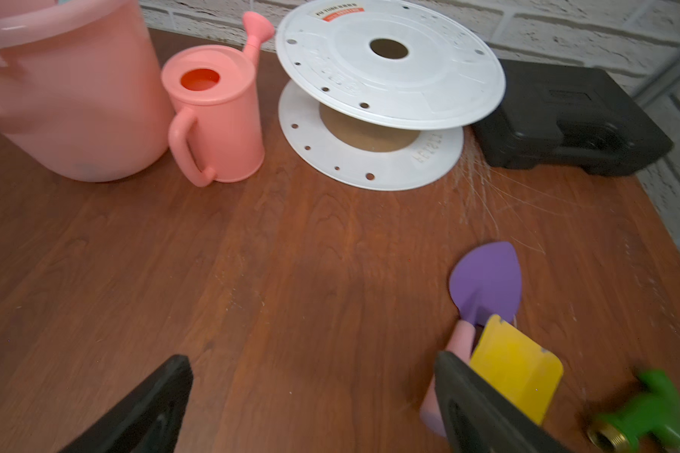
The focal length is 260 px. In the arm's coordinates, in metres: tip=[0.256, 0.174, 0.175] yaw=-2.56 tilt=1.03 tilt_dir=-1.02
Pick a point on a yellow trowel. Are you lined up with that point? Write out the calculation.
Yellow trowel: pixel (523, 371)
Going straight down, the gripper lands at: (306, 385)
Gap right in the picture ≈ 0.202 m
Gap up in the picture ≈ 0.012 m
Picture right, in the arm's axes = (cos(yaw), sin(yaw)) = (cos(-2.56), sin(-2.56)) = (-0.836, -0.549)
Picture up, in the arm's axes = (-sin(yaw), cos(yaw)) = (0.549, -0.836)
Move = gap right × picture right + gap up × picture up = 0.202 × (-0.836, -0.549) + 0.012 × (0.549, -0.836) = (-0.162, -0.121) m
New position = tip + move = (0.256, 0.174) + (-0.162, -0.121) = (0.094, 0.053) m
Length of the move = √((-0.162)² + (-0.121)²) = 0.202 m
Lined up (within 0.02 m)? 0.202 ≥ 0.02, so no
